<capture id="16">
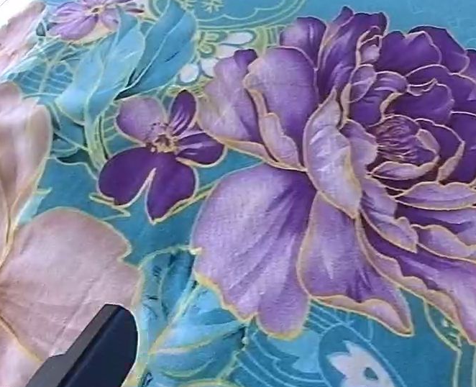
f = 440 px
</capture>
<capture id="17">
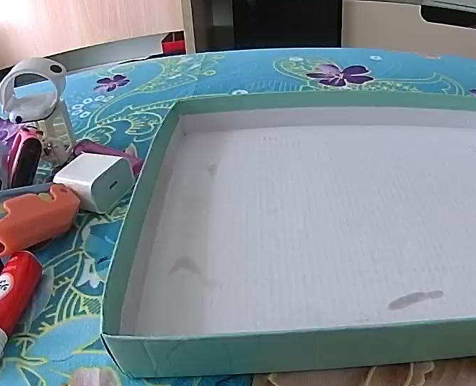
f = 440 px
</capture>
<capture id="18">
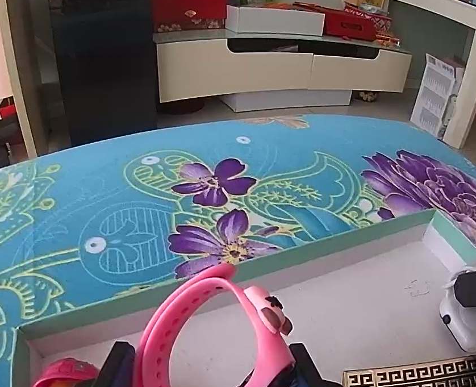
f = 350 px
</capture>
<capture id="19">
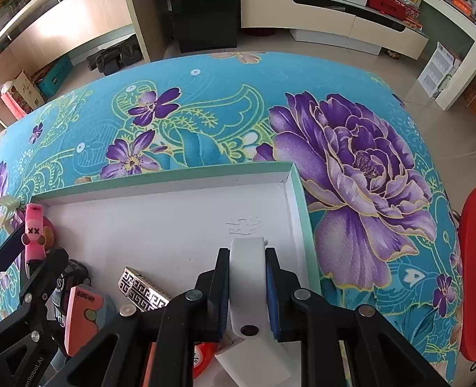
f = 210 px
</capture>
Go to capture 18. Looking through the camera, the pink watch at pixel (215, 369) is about 160 mm away.
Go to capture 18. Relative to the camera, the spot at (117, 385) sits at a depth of 80 mm.
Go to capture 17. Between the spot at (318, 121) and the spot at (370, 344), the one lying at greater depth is the spot at (318, 121).
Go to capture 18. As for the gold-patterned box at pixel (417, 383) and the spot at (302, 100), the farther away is the spot at (302, 100).
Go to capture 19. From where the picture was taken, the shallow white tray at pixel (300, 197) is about 153 mm away.
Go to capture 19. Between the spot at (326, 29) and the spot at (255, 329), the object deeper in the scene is the spot at (326, 29).
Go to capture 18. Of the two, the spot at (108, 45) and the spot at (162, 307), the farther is the spot at (108, 45).
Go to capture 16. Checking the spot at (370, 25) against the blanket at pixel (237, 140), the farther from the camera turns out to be the spot at (370, 25).
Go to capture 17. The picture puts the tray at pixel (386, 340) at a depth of 158 mm.
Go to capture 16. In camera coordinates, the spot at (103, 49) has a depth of 281 mm.
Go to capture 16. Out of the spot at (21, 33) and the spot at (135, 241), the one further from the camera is the spot at (21, 33).
